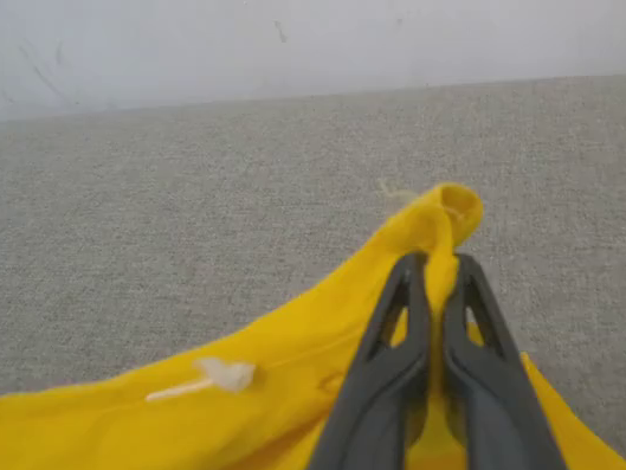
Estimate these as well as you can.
more distant: the spot at (x=575, y=81) or the spot at (x=49, y=369): the spot at (x=575, y=81)
shallower of the spot at (x=212, y=281) and the spot at (x=604, y=275): the spot at (x=604, y=275)
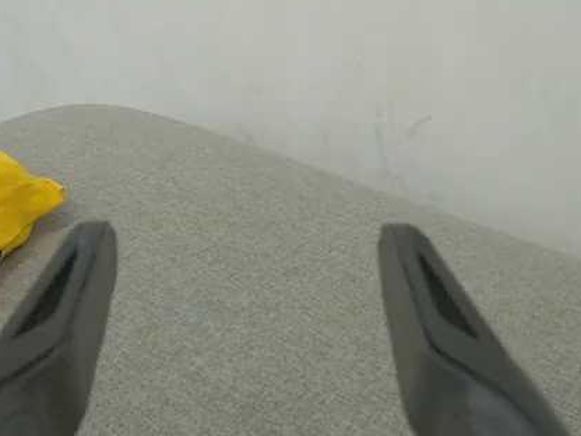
more distant: the spot at (x=553, y=48) or the spot at (x=409, y=109): the spot at (x=409, y=109)
shallower of the spot at (x=559, y=39) and the spot at (x=386, y=432): the spot at (x=386, y=432)
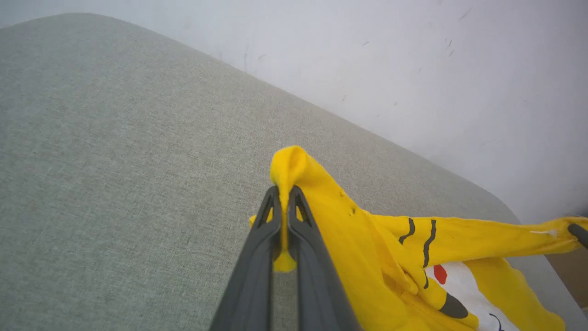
more distant: the spot at (x=265, y=93) or the spot at (x=322, y=294): the spot at (x=265, y=93)
shallower of the spot at (x=50, y=20) and the spot at (x=524, y=179): the spot at (x=50, y=20)
